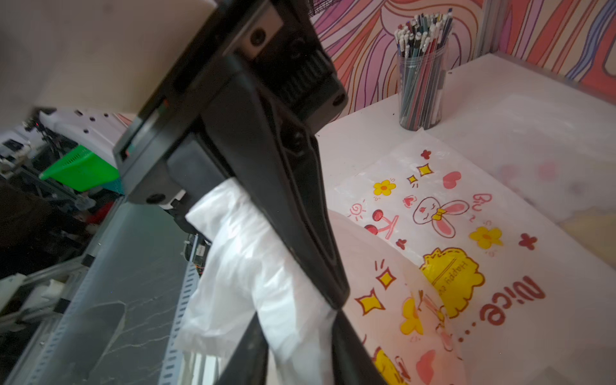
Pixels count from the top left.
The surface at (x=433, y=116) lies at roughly 456mm from the camera.
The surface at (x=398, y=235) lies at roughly 346mm from the camera.
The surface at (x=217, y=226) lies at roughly 83mm from the camera.
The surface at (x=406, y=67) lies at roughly 406mm from the camera.
